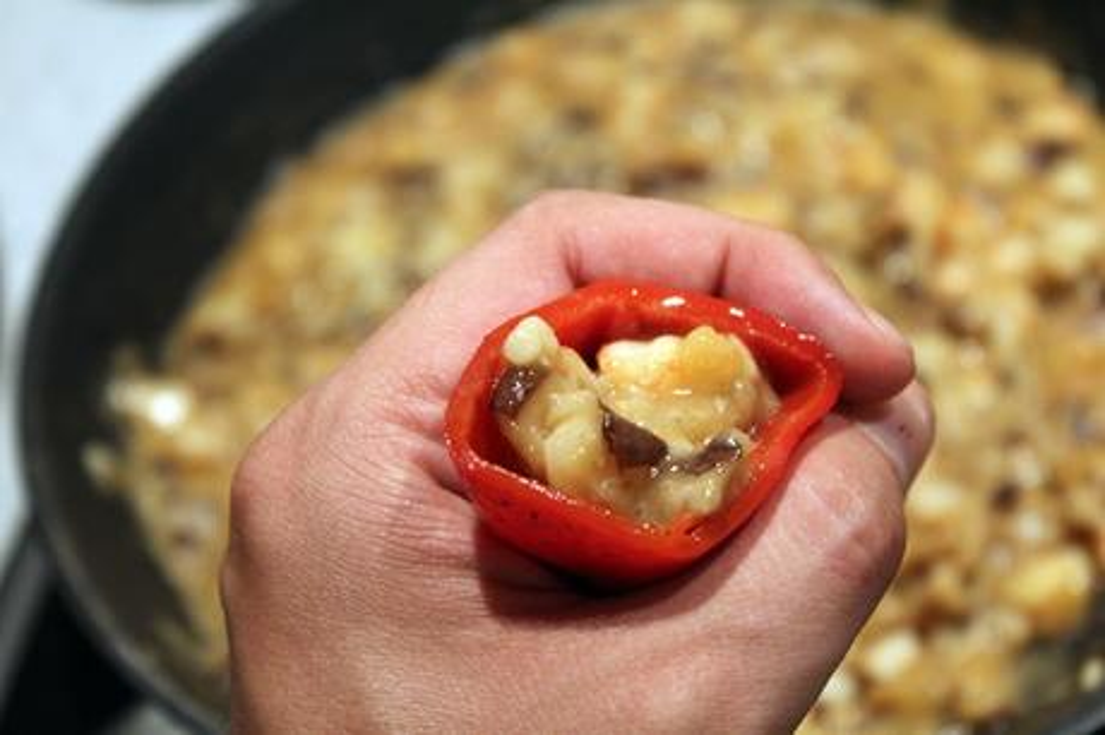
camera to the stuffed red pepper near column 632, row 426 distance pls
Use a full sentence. The depth at the stuffed red pepper near column 632, row 426 is 31.4 centimeters.
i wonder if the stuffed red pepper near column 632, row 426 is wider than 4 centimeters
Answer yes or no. yes
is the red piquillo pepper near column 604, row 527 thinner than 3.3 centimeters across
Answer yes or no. no
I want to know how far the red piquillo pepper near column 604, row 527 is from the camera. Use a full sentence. The red piquillo pepper near column 604, row 527 sits 30.7 centimeters from the camera.
